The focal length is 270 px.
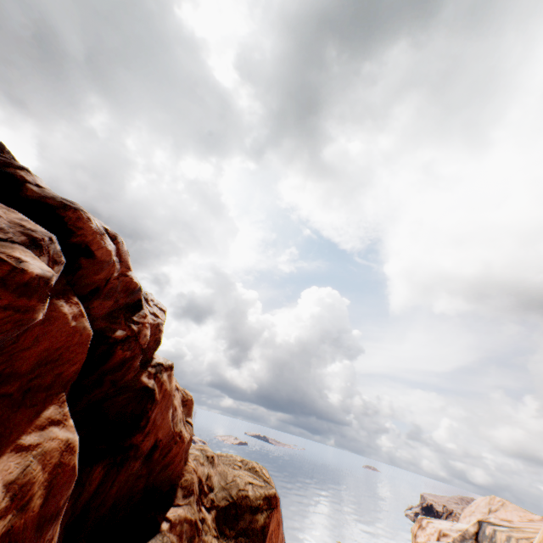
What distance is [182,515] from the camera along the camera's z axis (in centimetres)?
1255

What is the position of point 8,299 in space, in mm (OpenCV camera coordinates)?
(-4143, 434, 4270)

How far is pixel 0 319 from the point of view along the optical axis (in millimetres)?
4305

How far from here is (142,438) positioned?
38.5ft

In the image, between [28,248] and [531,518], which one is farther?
[531,518]

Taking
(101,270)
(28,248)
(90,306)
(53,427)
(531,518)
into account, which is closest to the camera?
(28,248)

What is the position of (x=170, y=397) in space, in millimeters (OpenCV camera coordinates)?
(-5002, 6268, 13508)

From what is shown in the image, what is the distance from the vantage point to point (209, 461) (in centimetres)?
1920

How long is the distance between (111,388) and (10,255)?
8.19m

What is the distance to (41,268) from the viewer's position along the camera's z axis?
487cm

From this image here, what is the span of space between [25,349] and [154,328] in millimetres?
7875

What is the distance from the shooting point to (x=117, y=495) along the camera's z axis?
11.1 m

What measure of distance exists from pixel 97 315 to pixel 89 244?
120 inches

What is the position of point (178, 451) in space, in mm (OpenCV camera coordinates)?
(-4855, 9421, 14188)

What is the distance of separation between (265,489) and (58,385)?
1659 cm

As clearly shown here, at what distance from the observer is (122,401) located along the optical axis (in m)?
10.8

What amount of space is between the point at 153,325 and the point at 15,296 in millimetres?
9690

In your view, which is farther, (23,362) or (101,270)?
(101,270)

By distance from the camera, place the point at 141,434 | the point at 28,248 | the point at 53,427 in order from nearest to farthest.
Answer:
1. the point at 28,248
2. the point at 53,427
3. the point at 141,434

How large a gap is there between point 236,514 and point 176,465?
507 cm

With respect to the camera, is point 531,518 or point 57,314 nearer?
point 57,314

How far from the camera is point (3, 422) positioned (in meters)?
5.69

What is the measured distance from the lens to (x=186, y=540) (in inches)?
475
